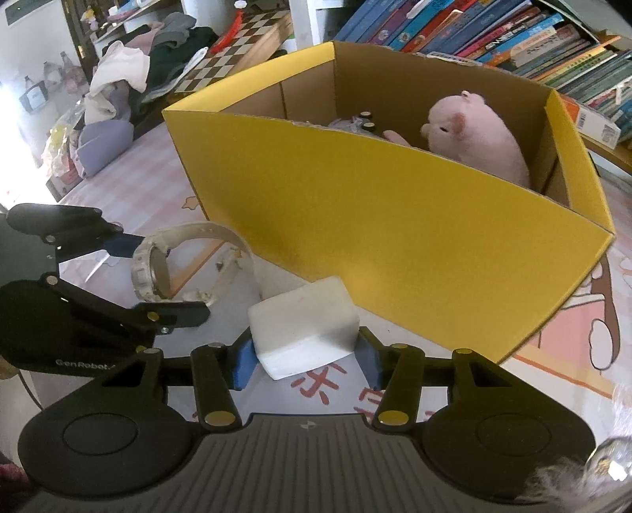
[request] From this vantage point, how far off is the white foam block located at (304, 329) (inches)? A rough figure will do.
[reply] 5
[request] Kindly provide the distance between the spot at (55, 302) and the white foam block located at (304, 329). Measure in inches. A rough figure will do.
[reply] 5
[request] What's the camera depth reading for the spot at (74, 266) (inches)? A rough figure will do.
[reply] 10
